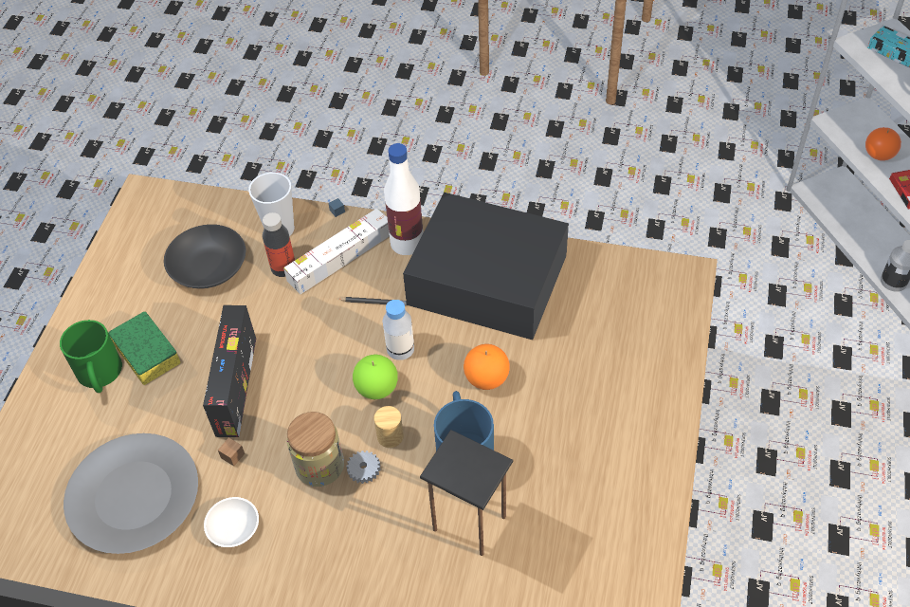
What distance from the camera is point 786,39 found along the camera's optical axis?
329.5 cm

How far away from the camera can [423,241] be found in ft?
6.16

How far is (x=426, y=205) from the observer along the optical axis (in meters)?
2.95

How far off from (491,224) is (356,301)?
0.866 feet

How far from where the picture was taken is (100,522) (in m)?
1.68

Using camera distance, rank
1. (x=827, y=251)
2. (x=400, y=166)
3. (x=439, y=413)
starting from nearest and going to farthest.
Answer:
1. (x=439, y=413)
2. (x=400, y=166)
3. (x=827, y=251)

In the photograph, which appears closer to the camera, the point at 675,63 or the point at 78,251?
the point at 78,251

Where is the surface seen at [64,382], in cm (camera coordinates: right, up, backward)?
(-64.0, -13.0, -183.6)

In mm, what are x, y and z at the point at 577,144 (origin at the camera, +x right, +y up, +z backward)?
(336, 435, -3063)

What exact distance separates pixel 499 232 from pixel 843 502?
1.06 metres

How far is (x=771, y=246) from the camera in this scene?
2.82 metres

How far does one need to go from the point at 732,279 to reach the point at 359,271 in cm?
117.4

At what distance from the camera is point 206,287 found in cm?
191.0

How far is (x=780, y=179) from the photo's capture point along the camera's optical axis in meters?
2.96

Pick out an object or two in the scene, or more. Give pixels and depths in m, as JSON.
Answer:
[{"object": "bowl", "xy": [205, 256], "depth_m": 1.984}, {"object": "pen", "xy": [368, 301], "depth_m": 1.906}]

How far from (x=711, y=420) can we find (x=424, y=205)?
3.093ft

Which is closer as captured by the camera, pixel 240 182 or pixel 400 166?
pixel 400 166

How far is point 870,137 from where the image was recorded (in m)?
2.60
